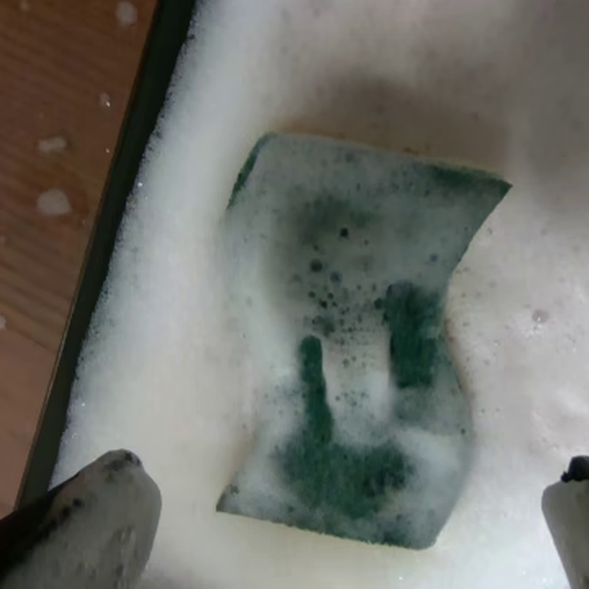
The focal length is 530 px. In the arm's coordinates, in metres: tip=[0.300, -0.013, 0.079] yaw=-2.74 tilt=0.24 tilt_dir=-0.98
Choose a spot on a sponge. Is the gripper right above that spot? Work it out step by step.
Sponge: pixel (355, 385)
Going straight down, the gripper lands at: (357, 356)
Error right in the picture ≈ -0.001 m
Error up in the picture ≈ -0.009 m
Picture right, in the arm's axes = (cos(yaw), sin(yaw)) = (cos(-2.74), sin(-2.74)) = (-0.920, -0.391)
Picture up, in the arm's axes = (-sin(yaw), cos(yaw)) = (0.391, -0.920)
Move = error right · picture right + error up · picture up = -0.001 · (-0.920, -0.391) + (-0.009) · (0.391, -0.920) = (-0.003, 0.009) m
New position = tip + move = (0.300, -0.013) + (-0.003, 0.009) = (0.297, -0.004) m
Length of the move = √((-0.003)² + 0.009²) = 0.009 m
Lined up (within 0.02 m)? 0.009 < 0.02, so yes
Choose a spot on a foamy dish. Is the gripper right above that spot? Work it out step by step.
Foamy dish: pixel (116, 229)
Going straight down, the gripper lands at: (357, 356)
Error right in the picture ≈ -0.083 m
Error up in the picture ≈ 0.034 m
Picture right, in the arm's axes = (cos(yaw), sin(yaw)) = (cos(-2.74), sin(-2.74)) = (-0.920, -0.391)
Picture up, in the arm's axes = (-sin(yaw), cos(yaw)) = (0.391, -0.920)
Move = error right · picture right + error up · picture up = -0.083 · (-0.920, -0.391) + 0.034 · (0.391, -0.920) = (0.090, 0.001) m
New position = tip + move = (0.300, -0.013) + (0.090, 0.001) = (0.390, -0.012) m
Length of the move = √(0.090² + 0.001²) = 0.090 m
Lined up (within 0.02 m)? 0.090 ≥ 0.02, so no
